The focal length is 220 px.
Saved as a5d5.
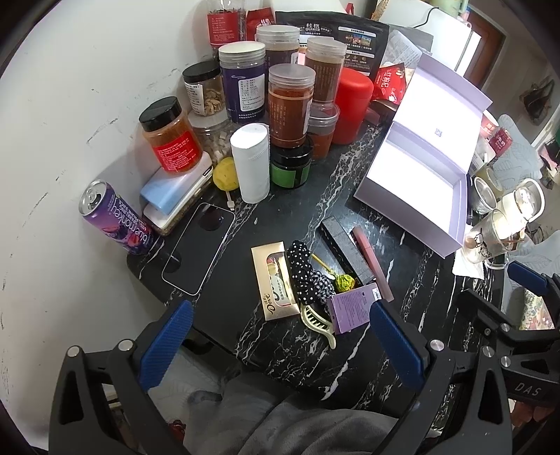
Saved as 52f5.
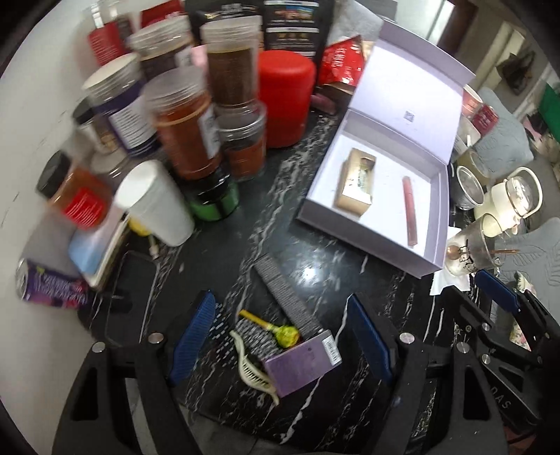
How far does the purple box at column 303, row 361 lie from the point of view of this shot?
216 mm
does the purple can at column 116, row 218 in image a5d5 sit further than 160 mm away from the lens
Yes
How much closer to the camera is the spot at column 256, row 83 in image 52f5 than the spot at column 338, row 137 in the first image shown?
198 mm
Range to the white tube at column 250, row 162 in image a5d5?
260 mm
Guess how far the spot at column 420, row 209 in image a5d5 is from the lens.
359 mm
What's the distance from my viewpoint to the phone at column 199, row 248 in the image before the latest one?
314 mm
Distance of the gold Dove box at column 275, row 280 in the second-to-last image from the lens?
265 mm
